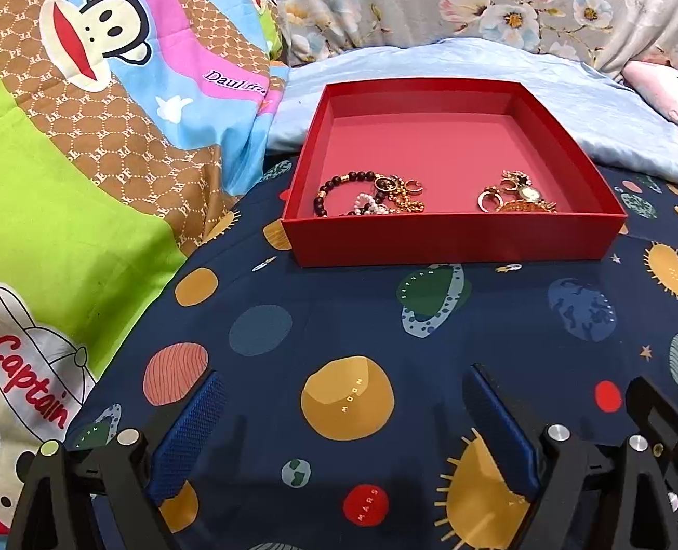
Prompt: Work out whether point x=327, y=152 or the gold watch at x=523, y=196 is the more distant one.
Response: Point x=327, y=152.

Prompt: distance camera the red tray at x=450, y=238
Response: 189 millimeters.

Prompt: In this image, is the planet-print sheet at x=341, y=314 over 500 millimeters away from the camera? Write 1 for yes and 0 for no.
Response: 0

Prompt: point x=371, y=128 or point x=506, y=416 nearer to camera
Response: Point x=506, y=416.

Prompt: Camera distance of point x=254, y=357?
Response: 175 millimeters.

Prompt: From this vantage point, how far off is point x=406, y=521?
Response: 102 millimeters.

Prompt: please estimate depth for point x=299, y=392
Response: 156 millimeters.

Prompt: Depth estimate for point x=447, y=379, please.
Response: 149 millimeters.

